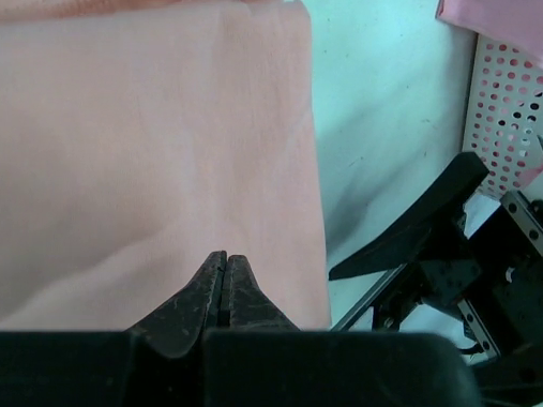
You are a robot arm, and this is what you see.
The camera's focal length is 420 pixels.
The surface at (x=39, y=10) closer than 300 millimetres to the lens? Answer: yes
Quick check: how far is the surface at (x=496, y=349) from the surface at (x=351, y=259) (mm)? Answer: Looks like 106 millimetres.
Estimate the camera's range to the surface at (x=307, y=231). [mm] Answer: Approximately 227 millimetres.
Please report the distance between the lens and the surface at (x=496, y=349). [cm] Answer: The camera is 27.3 centimetres from the surface at (x=496, y=349).
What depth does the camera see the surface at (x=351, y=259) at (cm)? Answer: The surface at (x=351, y=259) sits about 29.7 centimetres away.
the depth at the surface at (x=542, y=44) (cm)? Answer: 33.1 centimetres, roughly.
